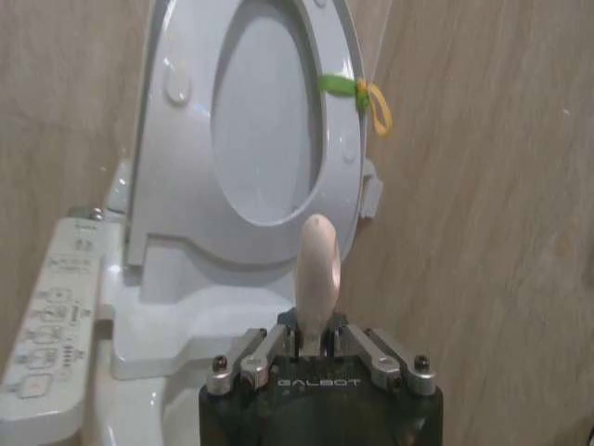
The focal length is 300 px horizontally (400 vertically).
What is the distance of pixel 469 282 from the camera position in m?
0.647

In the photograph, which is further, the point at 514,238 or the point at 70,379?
the point at 514,238

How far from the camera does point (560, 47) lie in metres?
0.540

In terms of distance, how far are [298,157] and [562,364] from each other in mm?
522

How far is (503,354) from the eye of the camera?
581mm

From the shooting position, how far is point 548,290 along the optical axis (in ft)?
1.737

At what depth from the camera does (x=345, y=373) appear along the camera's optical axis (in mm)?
135

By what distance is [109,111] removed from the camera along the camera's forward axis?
584mm

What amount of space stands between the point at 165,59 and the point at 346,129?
0.290m

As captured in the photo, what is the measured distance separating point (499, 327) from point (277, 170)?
0.493m

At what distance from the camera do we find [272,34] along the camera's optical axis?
0.479 m

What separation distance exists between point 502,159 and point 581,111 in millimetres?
128

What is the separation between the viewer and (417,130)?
778 millimetres

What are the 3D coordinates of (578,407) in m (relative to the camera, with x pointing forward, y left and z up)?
(0.484, -0.455, -0.216)

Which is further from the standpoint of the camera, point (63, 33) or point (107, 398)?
point (63, 33)

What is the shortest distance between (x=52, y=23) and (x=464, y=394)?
0.945m

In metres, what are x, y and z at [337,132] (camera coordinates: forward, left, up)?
(0.512, -0.066, 0.123)

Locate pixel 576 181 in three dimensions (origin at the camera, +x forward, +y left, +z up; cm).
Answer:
(50.6, -47.6, 6.1)

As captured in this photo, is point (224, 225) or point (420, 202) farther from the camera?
point (420, 202)

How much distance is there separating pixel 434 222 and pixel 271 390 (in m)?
0.693

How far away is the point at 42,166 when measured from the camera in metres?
0.537

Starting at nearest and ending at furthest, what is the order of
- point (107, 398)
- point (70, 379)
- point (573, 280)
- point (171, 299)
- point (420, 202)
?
1. point (70, 379)
2. point (107, 398)
3. point (171, 299)
4. point (573, 280)
5. point (420, 202)

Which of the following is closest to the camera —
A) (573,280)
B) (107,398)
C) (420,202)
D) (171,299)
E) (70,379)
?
(70,379)
